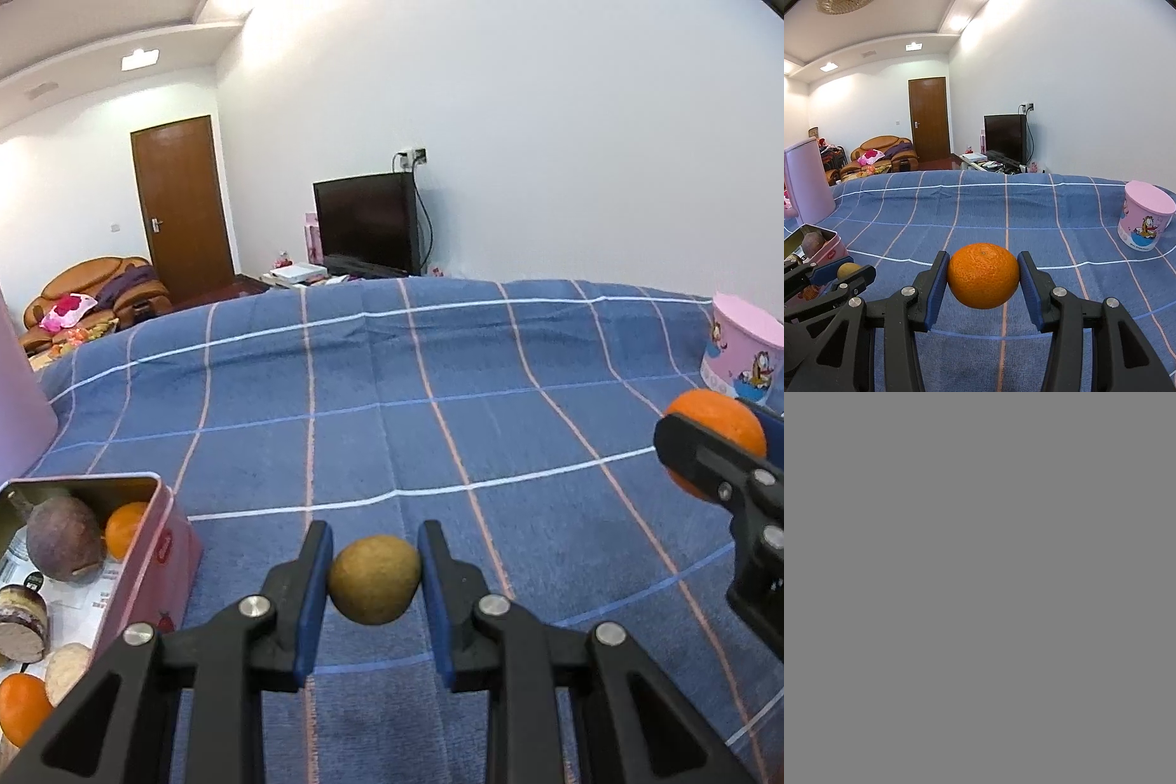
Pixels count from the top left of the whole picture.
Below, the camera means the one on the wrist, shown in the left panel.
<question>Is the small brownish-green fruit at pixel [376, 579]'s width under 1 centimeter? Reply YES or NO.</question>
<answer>NO</answer>
